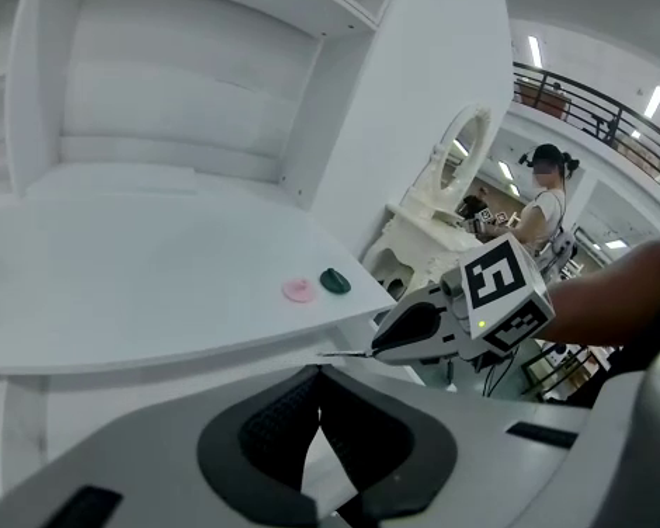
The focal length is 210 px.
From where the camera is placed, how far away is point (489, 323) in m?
0.15

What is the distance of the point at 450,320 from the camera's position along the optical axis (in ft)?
0.69

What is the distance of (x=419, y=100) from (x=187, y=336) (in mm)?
1219

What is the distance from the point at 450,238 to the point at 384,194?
453 millimetres

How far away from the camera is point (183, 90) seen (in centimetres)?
39.5

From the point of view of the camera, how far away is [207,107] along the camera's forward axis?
46.0 centimetres

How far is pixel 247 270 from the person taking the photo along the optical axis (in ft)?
0.99

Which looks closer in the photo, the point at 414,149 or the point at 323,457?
the point at 323,457

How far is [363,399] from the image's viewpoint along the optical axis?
2.72 inches

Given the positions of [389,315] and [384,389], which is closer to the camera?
[384,389]

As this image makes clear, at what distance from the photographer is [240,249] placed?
0.34m

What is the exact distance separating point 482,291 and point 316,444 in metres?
0.30

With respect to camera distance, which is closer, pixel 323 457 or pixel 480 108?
pixel 323 457

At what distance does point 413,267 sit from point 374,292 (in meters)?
0.82

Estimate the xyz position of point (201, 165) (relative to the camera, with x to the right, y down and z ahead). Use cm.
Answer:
(-38.5, -30.1, 54.1)

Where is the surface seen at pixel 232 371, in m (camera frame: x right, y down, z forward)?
(-0.150, 0.169, 0.292)

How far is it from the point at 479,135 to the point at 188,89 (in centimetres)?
175.8

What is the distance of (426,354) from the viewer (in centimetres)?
20.9

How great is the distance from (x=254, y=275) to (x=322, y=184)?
367 mm

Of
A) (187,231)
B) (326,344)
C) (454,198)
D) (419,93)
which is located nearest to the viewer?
(187,231)

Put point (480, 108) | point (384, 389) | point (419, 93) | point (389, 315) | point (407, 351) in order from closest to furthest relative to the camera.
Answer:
point (384, 389) → point (407, 351) → point (389, 315) → point (419, 93) → point (480, 108)

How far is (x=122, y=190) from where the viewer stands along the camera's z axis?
0.32m

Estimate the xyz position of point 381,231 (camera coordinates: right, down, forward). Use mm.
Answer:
(329, -211, 1337)
